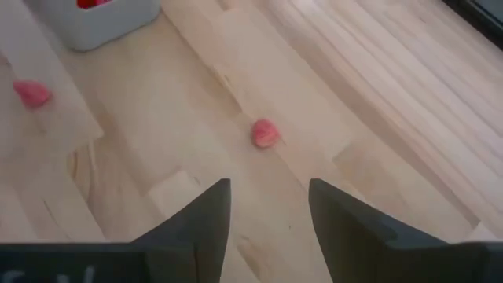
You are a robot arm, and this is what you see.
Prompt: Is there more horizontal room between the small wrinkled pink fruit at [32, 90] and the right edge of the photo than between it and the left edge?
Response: yes

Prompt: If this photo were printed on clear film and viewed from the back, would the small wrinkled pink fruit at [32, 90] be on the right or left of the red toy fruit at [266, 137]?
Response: right

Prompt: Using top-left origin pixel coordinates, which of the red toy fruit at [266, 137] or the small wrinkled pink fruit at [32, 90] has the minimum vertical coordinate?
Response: the small wrinkled pink fruit

